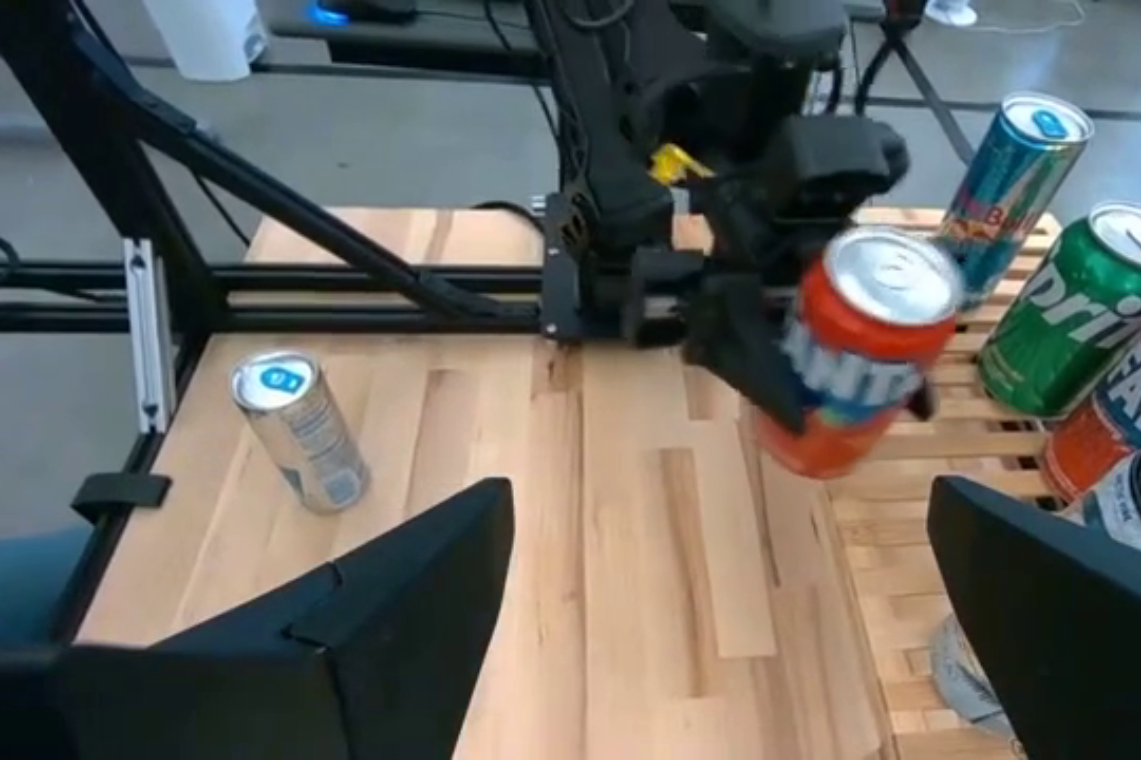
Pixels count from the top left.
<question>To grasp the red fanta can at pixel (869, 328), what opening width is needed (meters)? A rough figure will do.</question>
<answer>0.06</answer>
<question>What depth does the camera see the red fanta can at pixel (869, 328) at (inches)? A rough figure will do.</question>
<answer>10</answer>
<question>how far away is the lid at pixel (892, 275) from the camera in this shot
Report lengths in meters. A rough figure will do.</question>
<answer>0.27</answer>
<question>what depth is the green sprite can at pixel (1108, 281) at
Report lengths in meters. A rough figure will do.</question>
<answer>0.34</answer>
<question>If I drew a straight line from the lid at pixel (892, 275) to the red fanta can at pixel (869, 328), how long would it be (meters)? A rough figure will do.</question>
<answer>0.03</answer>
